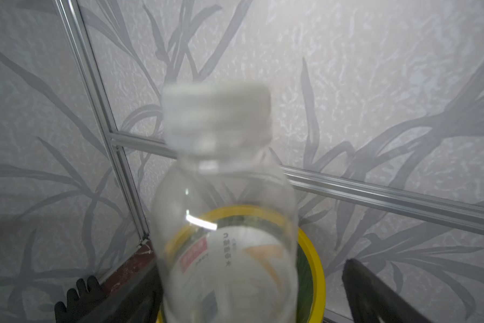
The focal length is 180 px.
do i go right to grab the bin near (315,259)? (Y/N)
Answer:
Y.
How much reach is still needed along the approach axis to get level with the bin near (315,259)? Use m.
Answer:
~0.144 meters.
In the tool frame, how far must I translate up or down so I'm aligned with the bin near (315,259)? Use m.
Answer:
Down by 0.191 meters.
